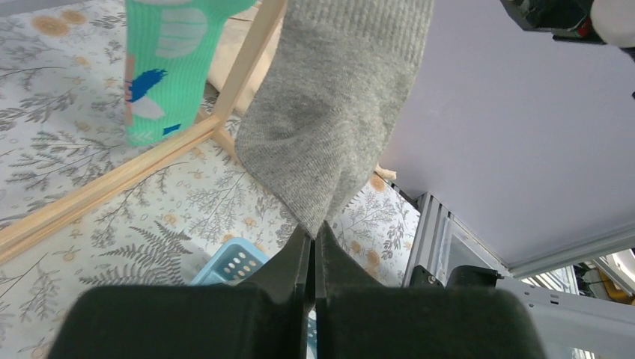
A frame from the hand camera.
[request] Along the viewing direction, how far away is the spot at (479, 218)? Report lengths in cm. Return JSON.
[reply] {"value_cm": 75.4}
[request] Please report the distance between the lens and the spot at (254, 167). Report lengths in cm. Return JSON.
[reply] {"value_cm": 12.9}
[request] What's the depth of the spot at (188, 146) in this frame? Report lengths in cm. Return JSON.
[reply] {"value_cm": 45.7}
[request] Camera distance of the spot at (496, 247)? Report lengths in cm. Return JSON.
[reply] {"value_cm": 78.3}
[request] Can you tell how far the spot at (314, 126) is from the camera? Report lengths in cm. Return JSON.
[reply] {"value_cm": 13.5}
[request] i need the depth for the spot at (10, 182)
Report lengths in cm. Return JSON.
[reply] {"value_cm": 33.4}
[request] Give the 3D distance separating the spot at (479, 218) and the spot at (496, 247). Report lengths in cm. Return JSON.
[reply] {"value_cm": 9.9}
